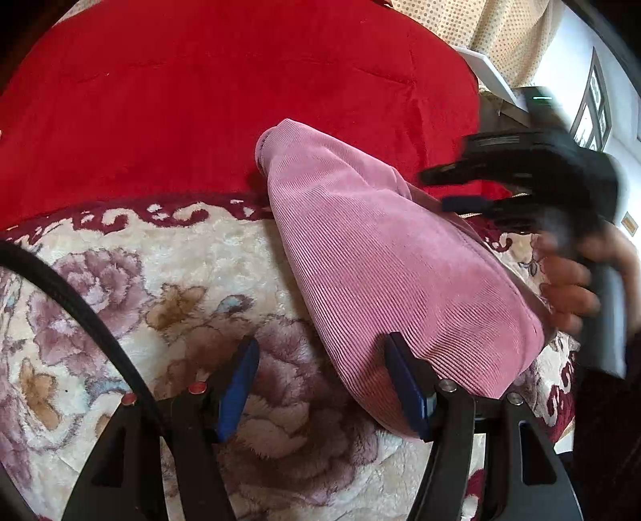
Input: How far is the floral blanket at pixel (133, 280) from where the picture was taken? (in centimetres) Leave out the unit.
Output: 16.9
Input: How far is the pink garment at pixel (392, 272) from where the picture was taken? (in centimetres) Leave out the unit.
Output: 13.8
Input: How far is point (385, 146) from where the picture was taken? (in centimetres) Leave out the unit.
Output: 36.9
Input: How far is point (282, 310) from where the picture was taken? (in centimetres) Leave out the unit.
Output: 17.9
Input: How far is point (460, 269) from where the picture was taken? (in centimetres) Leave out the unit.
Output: 14.4
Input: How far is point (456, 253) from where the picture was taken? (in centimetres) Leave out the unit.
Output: 15.5
